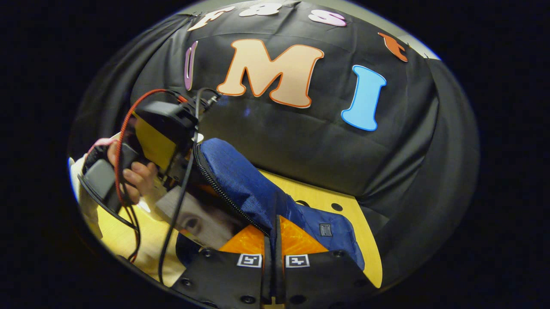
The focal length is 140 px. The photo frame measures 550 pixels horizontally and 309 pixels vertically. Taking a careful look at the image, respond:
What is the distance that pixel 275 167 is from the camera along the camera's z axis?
1.895ft

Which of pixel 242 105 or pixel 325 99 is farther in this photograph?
pixel 242 105

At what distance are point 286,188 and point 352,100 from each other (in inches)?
17.90

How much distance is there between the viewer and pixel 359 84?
1.213 feet

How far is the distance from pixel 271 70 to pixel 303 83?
12.7cm

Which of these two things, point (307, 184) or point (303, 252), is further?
point (307, 184)

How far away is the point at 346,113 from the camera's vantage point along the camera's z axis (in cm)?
42.5

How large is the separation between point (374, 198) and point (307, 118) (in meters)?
0.549

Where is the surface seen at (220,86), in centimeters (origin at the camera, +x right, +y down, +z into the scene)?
(-22.8, -33.5, 45.5)

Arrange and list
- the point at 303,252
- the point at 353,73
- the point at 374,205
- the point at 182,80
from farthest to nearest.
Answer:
the point at 374,205, the point at 182,80, the point at 353,73, the point at 303,252

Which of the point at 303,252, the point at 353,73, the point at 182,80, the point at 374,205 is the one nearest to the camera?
the point at 303,252

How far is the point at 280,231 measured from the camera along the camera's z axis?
9.6 cm

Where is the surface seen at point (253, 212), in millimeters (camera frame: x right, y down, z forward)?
(-18, 50, 103)

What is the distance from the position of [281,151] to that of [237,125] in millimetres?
214

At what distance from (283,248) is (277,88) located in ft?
1.639

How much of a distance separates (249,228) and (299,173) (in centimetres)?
48.1

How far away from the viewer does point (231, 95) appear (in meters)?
0.470

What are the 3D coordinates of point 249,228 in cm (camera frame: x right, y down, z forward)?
(-2.2, 6.6, 10.0)

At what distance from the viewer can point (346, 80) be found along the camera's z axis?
375 millimetres

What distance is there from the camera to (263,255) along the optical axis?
6.6 centimetres

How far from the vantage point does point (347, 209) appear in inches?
18.44

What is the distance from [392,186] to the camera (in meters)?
0.490
